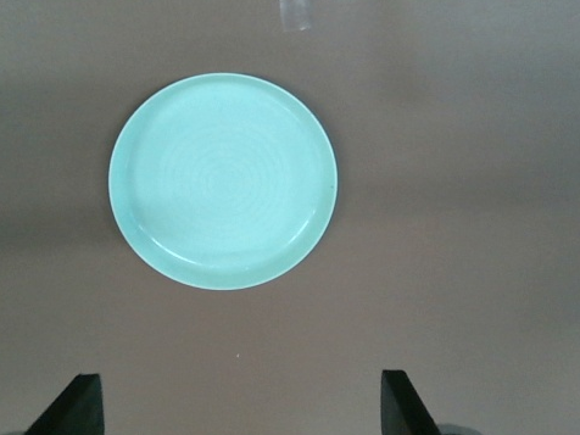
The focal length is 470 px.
Query: camera to pixel <440, 126> longer than camera to pixel <261, 413>? Answer yes or no.
Result: No.
Query: How far into the scene is pixel <517, 60>, counting from the camera (centimetres)?
Result: 39.6
Query: Which one is deeper in the image, pixel <467, 414> or pixel <441, 95>?
Result: pixel <467, 414>
Query: Pixel <344, 401> is how far from the camera (centimetres)?
Result: 50.3
Query: Where along the depth axis is pixel <116, 428>, counting from the camera (centimetres)?
Result: 47.4
Query: How far is pixel <344, 401> away from pixel <440, 126> (centimetres)?
Result: 29.7
